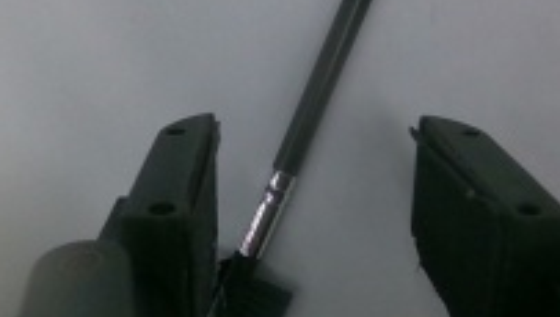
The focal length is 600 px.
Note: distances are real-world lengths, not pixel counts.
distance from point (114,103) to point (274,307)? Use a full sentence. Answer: The straight-line distance between point (114,103) and point (274,307) is 2in.
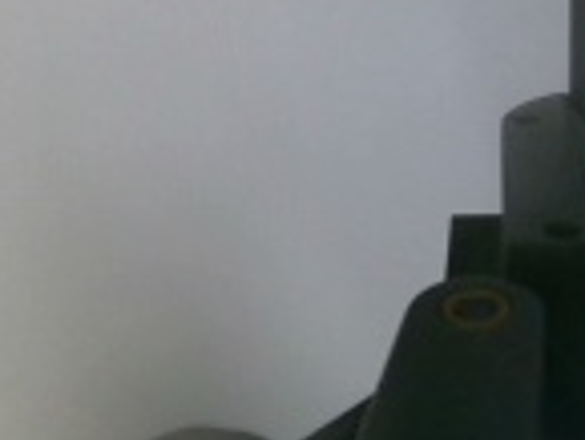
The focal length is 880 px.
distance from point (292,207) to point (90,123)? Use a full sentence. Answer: The straight-line distance between point (292,207) and point (90,123) is 2in.
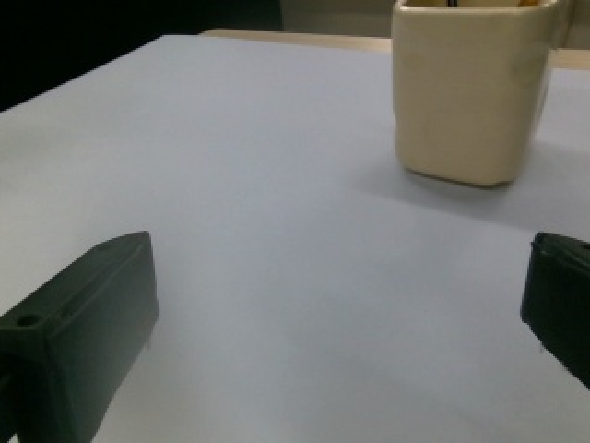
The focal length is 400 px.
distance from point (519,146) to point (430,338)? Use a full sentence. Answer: The straight-line distance between point (519,146) and point (430,338) is 5in.
